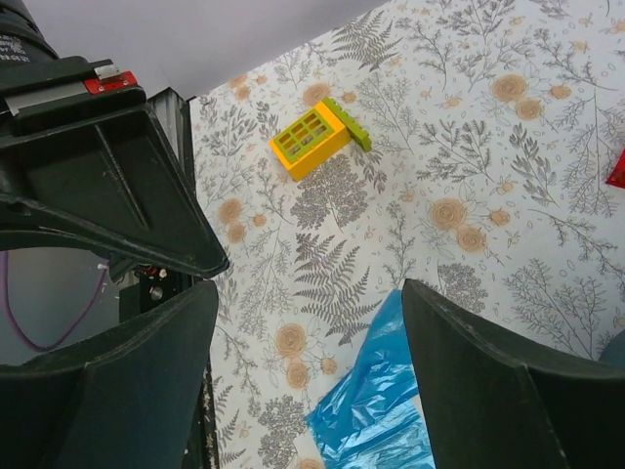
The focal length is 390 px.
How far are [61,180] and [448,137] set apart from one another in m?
0.434

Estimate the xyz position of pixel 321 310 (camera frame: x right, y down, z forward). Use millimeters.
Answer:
(11, 85, 460)

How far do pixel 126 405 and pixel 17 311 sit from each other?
0.763 meters

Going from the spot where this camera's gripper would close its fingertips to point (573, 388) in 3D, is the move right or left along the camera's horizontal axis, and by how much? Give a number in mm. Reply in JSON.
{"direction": "right", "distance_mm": 37}

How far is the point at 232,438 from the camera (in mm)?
444

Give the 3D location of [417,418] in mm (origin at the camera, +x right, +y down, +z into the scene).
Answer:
(105, 180, 382)

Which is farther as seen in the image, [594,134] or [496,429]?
[594,134]

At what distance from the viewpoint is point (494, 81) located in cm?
48.3

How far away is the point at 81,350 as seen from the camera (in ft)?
0.262

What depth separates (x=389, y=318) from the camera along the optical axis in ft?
1.362

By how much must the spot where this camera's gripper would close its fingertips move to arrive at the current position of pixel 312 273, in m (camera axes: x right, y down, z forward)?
(0.002, 0.024, 0.331)

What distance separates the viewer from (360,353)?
0.416 m

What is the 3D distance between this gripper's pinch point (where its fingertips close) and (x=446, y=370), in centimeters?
6.2

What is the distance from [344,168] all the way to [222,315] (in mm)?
255

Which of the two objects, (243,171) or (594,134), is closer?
(594,134)

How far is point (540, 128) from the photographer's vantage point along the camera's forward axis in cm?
44.0

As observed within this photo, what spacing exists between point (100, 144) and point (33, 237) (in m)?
0.051

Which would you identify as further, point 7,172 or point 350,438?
point 350,438

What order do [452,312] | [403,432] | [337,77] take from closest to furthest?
[452,312] → [403,432] → [337,77]

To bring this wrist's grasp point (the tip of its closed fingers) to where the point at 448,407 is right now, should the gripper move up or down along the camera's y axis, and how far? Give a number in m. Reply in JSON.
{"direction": "down", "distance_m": 0.025}

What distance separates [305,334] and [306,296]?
0.151ft

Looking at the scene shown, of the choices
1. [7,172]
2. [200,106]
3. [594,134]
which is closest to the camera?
[7,172]

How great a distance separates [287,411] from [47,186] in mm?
359

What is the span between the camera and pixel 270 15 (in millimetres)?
639

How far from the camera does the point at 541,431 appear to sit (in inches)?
2.37

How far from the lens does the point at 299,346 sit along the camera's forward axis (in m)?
0.454

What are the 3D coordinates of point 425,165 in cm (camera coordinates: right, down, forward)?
(14.0, -9.1, 47.7)
